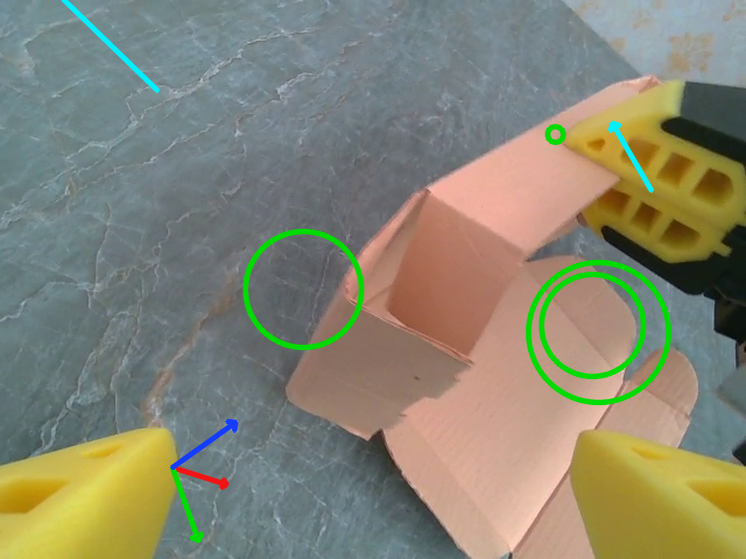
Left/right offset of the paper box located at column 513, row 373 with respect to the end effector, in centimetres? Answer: 8.1 to the right
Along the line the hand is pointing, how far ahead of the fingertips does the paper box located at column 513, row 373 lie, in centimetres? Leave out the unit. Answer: 14.8
